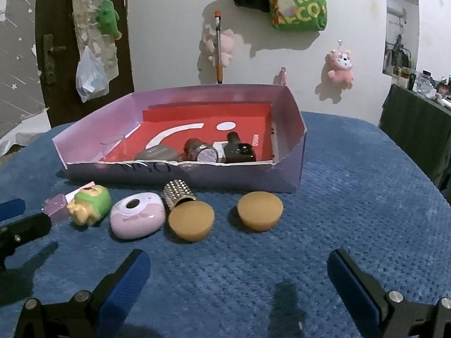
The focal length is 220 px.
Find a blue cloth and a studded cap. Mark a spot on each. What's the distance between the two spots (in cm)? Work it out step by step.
Blue cloth: pixel (360, 226), depth ≈ 17.1 cm
Studded cap: pixel (178, 193), depth ≈ 18.2 cm
Offset across the image ≈ 16.6 cm
Depth offset = 18.2 - 17.1 = 1.1 cm
Straight-line distance = sqrt(offset across the image^2 + depth offset^2) = sqrt(16.6^2 + 1.1^2) = 16.6 cm
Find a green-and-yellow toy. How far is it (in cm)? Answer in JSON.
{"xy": [90, 205], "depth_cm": 16.5}
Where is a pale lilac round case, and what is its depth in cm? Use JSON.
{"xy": [137, 216], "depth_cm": 16.0}
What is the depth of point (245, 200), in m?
0.183
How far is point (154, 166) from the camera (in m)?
0.199
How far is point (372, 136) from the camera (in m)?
0.347
